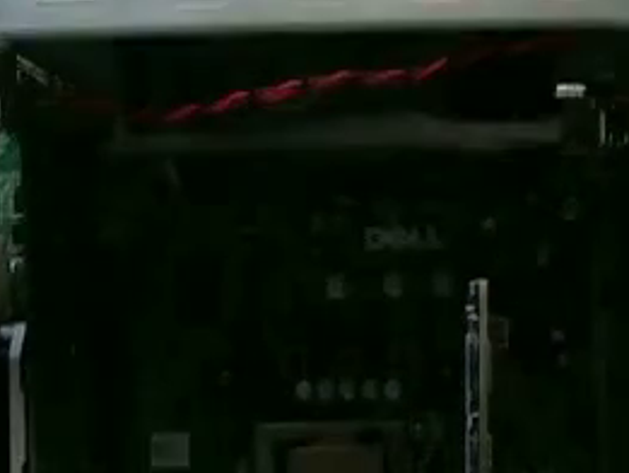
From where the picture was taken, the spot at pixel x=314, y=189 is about 0.332 meters away.
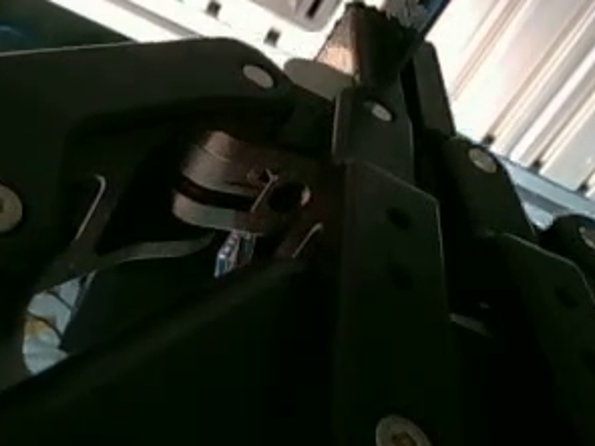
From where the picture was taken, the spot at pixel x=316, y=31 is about 0.472 meters away.
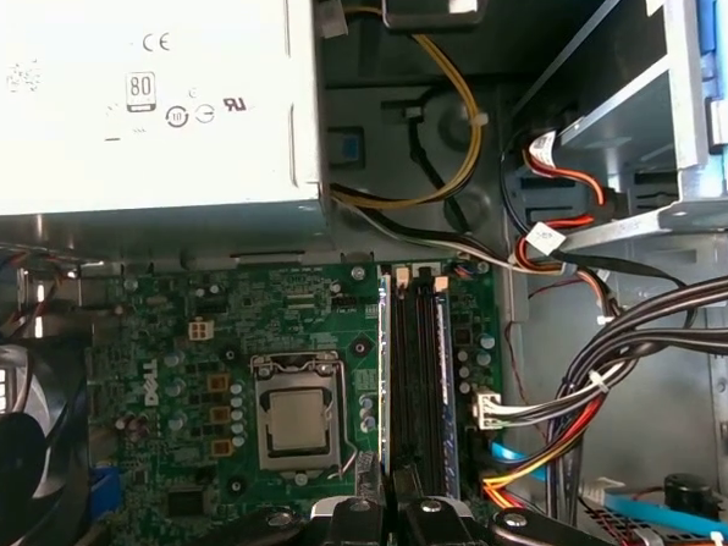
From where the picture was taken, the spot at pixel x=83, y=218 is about 0.152 meters away.
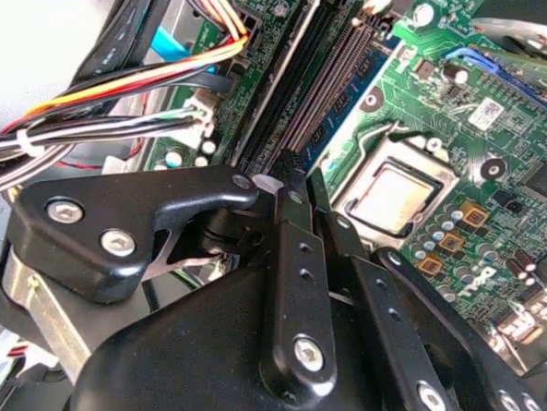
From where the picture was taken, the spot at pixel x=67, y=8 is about 0.160 meters away.
